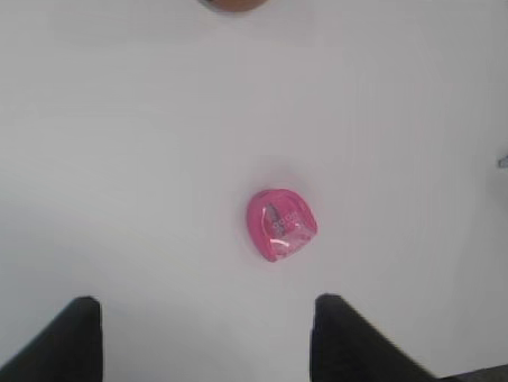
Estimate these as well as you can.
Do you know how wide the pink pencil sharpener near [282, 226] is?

about 3.9 cm

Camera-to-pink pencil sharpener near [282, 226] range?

about 32.3 cm

